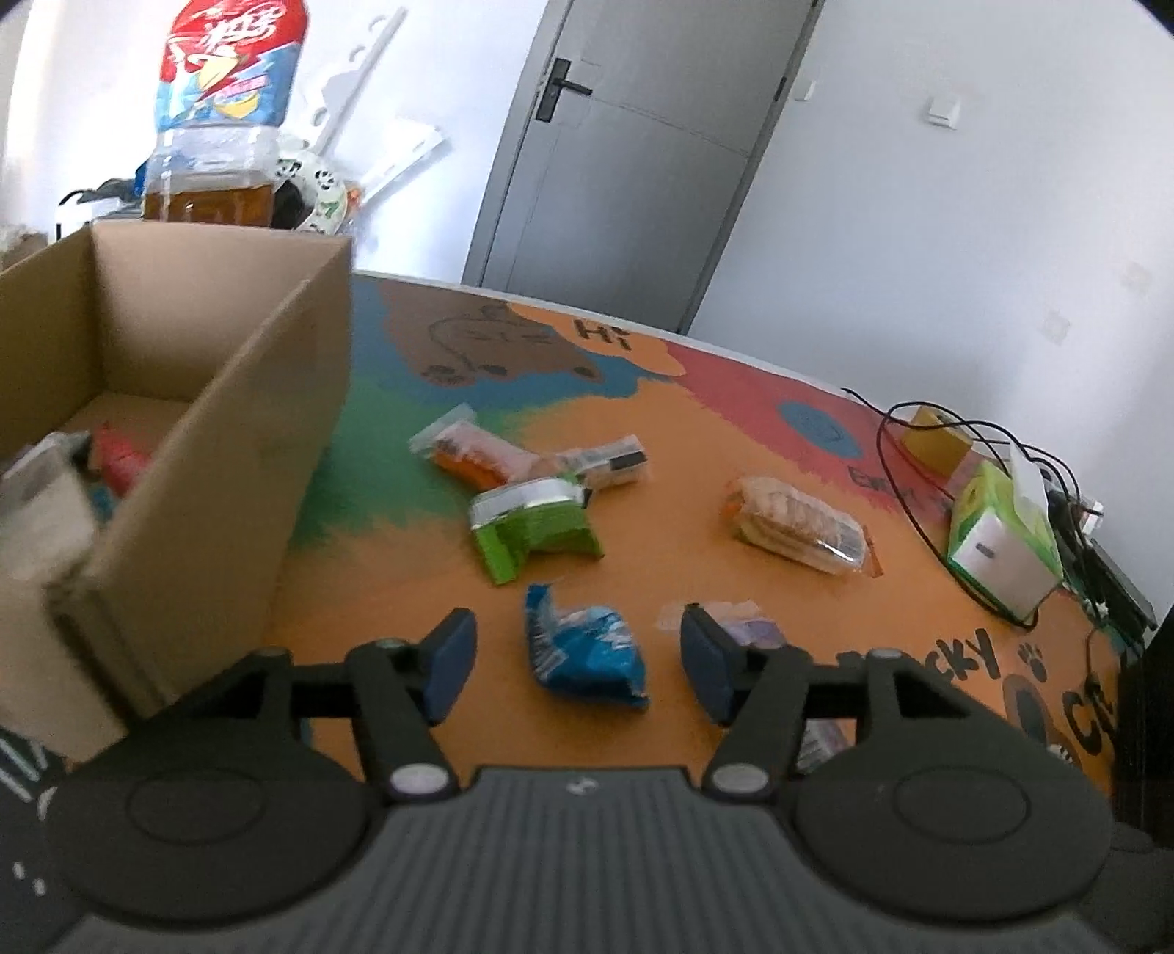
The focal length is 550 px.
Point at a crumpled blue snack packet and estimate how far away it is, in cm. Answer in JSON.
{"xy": [588, 653], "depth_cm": 17.8}
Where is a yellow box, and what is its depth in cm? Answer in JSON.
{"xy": [935, 439], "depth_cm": 51.4}
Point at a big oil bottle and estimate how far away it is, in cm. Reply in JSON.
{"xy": [213, 132], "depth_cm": 24.9}
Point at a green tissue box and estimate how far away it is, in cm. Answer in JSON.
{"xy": [1001, 542], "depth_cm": 32.9}
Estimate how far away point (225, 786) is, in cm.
5.0
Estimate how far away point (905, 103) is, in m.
0.959
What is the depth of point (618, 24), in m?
1.293
